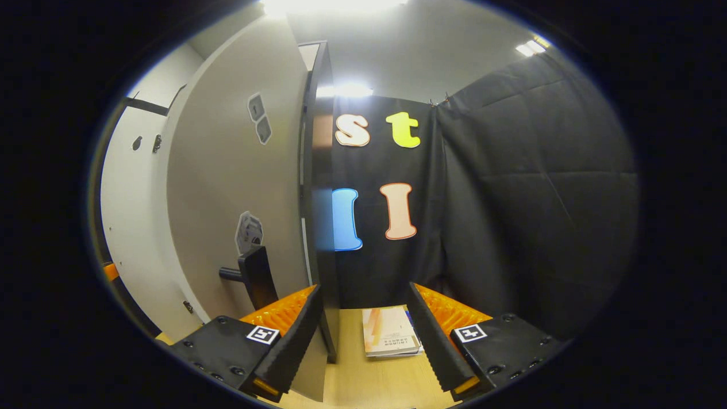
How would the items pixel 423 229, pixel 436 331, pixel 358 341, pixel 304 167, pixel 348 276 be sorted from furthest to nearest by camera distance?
pixel 423 229
pixel 348 276
pixel 358 341
pixel 304 167
pixel 436 331

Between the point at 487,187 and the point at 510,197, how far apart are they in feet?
0.476

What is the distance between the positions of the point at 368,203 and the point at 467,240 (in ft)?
1.783

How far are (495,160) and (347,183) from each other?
2.302 ft

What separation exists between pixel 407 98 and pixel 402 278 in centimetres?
131.1

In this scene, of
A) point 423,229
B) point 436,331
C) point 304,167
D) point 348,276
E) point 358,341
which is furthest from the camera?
point 423,229

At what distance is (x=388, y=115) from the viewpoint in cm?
98.6

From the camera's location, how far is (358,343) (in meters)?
0.506

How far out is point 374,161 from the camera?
36.45 inches

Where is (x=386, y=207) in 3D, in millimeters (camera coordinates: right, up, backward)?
(116, -20, -912)

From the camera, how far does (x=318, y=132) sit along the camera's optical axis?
33.3 centimetres

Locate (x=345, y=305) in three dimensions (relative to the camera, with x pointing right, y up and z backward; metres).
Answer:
(-0.099, -0.613, -0.838)

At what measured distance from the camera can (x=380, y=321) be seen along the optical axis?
556 mm

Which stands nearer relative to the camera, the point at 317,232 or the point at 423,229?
the point at 317,232

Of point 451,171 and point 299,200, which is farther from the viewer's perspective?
point 451,171

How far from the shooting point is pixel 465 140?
0.807 m

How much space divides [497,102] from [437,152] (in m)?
0.527

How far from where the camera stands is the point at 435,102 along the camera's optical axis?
1.074 meters

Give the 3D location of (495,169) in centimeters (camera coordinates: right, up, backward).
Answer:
(56.9, 17.6, -62.7)

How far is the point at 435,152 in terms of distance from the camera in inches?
39.99

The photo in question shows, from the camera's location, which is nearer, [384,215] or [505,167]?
[505,167]

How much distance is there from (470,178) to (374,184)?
492 mm

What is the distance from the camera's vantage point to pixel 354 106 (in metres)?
0.926
